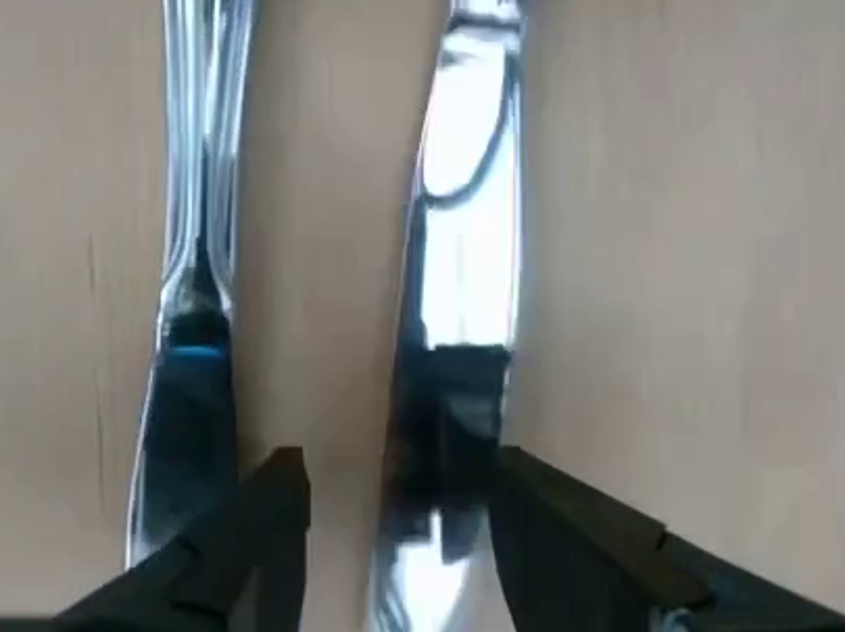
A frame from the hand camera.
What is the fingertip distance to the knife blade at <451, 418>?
1.4 centimetres

